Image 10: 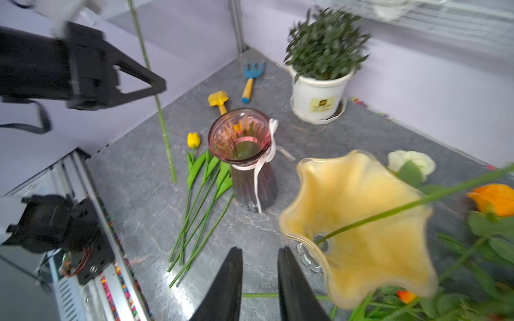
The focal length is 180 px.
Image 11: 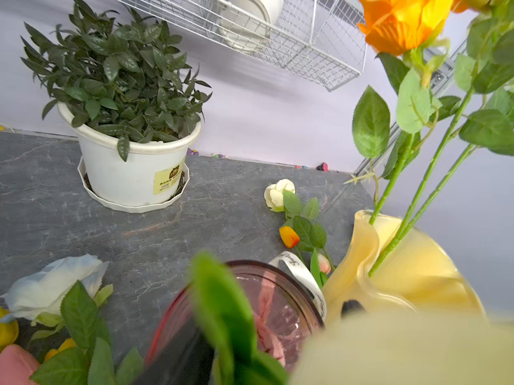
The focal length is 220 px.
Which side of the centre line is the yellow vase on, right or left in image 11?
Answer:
right
